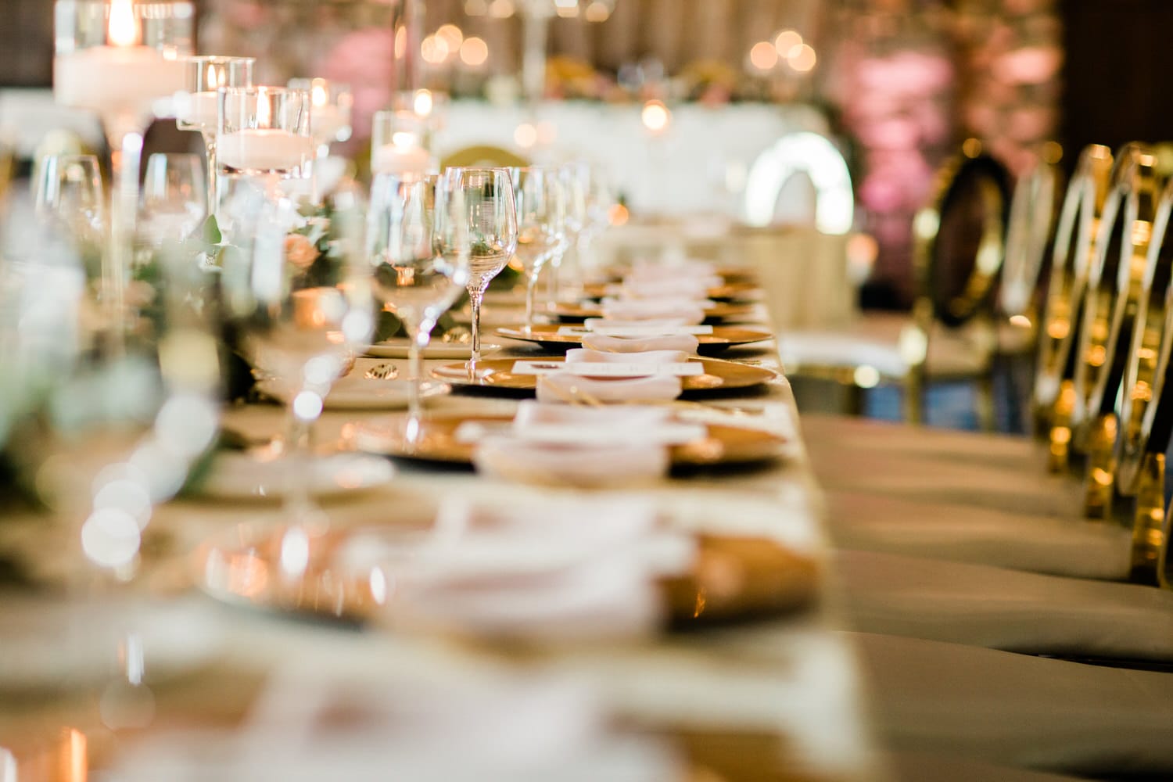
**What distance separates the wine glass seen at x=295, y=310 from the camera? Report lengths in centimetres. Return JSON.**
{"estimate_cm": 120.7}

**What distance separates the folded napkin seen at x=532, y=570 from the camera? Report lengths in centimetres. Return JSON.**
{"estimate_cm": 110.6}

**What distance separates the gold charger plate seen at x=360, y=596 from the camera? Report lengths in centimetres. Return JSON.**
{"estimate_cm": 110.3}

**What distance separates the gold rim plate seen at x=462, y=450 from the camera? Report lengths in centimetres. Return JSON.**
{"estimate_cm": 141.6}

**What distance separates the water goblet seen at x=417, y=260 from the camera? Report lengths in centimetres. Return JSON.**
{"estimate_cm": 150.0}

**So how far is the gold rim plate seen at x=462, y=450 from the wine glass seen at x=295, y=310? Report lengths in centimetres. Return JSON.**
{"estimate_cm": 24.4}

